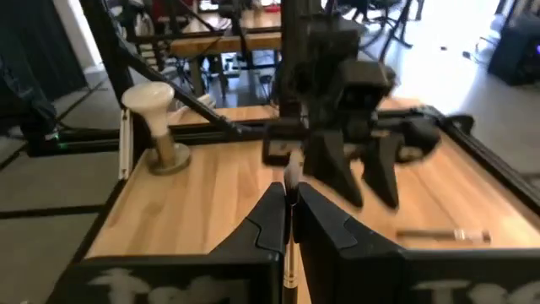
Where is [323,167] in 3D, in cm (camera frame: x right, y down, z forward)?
(5.5, 1.8, 27.3)

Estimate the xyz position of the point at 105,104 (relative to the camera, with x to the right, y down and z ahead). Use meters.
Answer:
(-1.678, -0.471, 2.828)

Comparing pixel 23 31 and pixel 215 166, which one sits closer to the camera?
pixel 215 166

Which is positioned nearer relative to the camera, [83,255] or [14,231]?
[83,255]

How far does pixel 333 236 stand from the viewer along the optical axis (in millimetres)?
65

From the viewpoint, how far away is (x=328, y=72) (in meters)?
0.316

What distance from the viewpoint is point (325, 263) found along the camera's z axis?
0.226ft

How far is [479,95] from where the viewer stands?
2544 millimetres

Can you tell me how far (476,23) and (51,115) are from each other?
492.6cm

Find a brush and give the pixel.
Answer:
(290, 228)

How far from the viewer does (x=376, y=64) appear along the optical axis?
0.890ft

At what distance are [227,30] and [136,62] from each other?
3.755 ft

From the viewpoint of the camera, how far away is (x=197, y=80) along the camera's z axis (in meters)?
1.638

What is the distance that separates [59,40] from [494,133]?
13.409 ft

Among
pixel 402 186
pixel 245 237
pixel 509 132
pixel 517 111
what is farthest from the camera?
pixel 517 111

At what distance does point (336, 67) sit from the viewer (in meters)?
0.312

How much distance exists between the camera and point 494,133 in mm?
2027

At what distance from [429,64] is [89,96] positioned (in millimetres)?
3907
